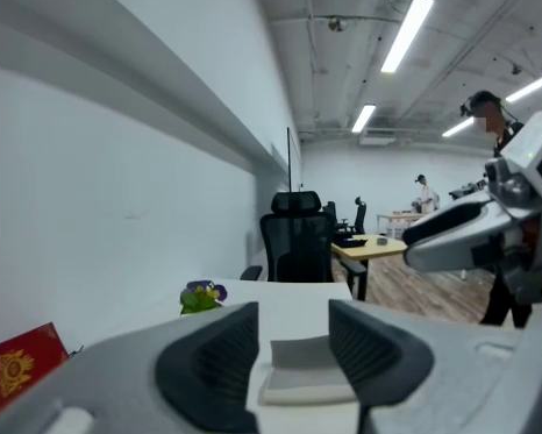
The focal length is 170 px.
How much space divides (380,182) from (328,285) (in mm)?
4218

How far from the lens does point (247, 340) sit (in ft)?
0.315

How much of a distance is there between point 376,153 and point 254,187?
4.022m

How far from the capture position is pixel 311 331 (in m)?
0.360

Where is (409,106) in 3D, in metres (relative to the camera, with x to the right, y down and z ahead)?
(2.858, -2.351, 2.673)

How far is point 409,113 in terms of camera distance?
282.0cm

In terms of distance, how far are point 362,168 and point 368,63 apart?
8.184ft

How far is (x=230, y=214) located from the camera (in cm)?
100.7

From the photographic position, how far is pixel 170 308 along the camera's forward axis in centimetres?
46.4

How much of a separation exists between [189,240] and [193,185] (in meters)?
0.223

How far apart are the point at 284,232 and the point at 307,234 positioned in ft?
0.514

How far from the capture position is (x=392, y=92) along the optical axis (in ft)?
7.874

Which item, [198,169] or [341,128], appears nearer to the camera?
[198,169]

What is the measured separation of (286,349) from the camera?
271mm

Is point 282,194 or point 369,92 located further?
point 369,92

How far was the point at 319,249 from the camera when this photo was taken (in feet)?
3.672

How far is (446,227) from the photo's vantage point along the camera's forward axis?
0.149m

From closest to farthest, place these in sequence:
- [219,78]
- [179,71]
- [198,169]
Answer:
1. [179,71]
2. [219,78]
3. [198,169]

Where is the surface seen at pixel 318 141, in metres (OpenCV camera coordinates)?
(1.196, -1.966, 4.231)

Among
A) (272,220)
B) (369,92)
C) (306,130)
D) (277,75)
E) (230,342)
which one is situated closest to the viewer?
(230,342)

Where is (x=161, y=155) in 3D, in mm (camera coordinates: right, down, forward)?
(-368, -204, 524)

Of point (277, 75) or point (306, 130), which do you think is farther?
point (306, 130)

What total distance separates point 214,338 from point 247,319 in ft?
0.109
